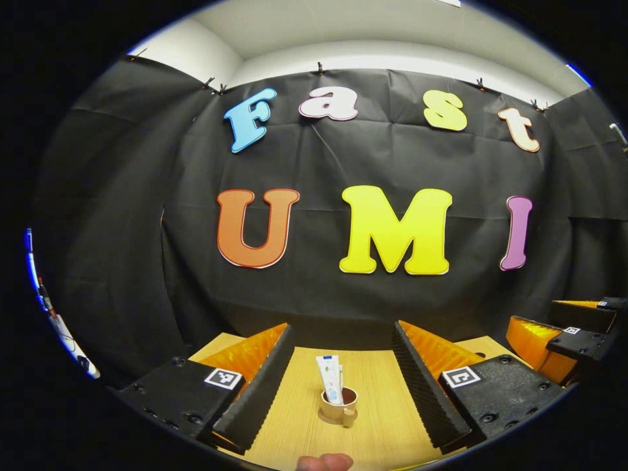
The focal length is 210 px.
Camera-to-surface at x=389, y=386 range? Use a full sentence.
The camera sees the surface at x=389, y=386 at a depth of 37.0 centimeters.

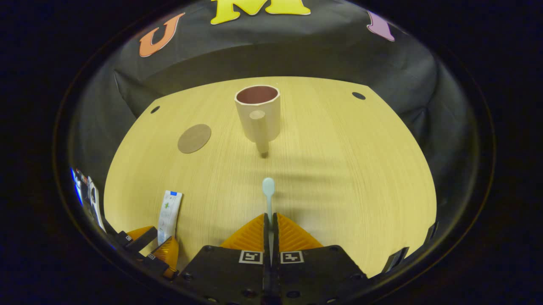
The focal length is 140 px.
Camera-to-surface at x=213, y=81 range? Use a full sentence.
The camera sees the surface at x=213, y=81 at a depth of 46.3 centimeters.

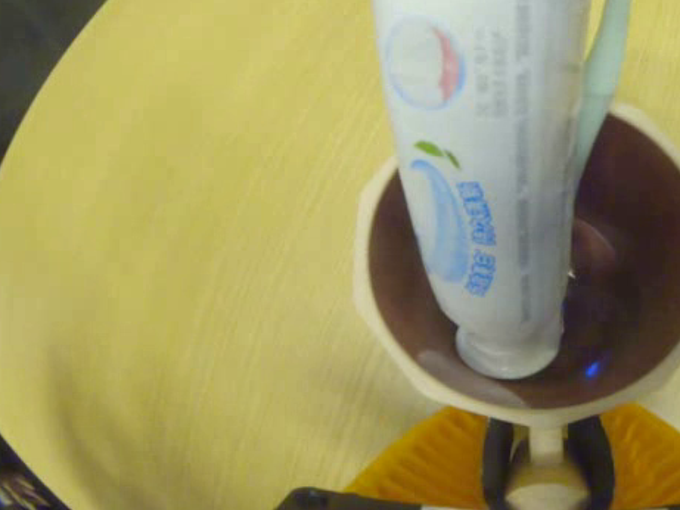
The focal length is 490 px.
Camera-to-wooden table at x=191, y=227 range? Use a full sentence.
The camera sees the wooden table at x=191, y=227 at a depth of 26.0 centimeters.

